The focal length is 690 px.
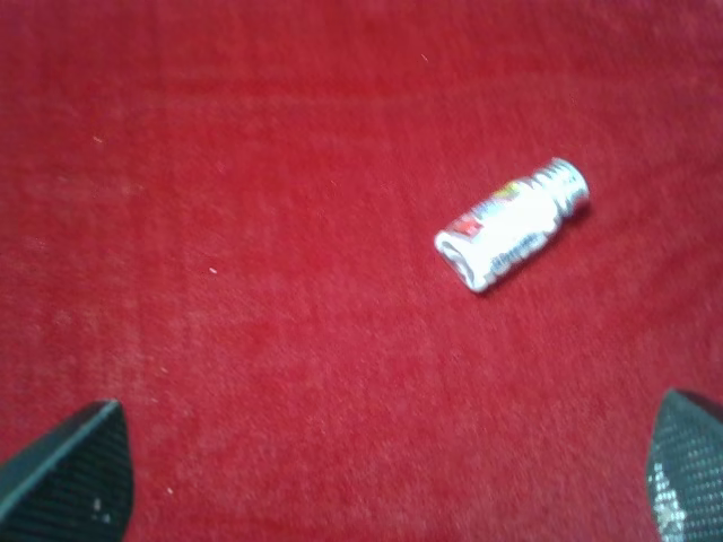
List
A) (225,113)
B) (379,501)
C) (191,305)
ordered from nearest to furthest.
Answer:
(379,501) → (191,305) → (225,113)

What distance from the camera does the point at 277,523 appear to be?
0.361 meters

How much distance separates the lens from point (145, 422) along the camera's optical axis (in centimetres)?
37.5

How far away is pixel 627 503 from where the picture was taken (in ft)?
1.190

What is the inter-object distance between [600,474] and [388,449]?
0.113 meters

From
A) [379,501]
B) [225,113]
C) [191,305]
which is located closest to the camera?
[379,501]

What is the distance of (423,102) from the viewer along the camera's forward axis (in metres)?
0.437

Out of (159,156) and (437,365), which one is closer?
(437,365)

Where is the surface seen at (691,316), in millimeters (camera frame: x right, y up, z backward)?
(187, -28, -391)

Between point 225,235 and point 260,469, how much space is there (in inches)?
5.35

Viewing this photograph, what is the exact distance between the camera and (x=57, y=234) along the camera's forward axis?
1.347 feet

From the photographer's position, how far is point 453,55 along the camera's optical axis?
1.467 feet

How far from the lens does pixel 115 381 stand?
383 millimetres

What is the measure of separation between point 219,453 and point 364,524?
85 mm

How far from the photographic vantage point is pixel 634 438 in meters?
0.372

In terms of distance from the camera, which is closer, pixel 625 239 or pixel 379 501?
pixel 379 501

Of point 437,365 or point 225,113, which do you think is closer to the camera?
point 437,365

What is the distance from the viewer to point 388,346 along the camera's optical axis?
388mm

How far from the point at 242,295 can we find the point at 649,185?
9.88 inches

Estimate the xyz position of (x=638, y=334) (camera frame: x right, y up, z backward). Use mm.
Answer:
(156, -38, -389)

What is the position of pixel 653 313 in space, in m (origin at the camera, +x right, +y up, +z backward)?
(0.166, -0.026, -0.392)

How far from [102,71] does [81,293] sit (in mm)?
149

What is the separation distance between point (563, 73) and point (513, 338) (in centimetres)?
17.7
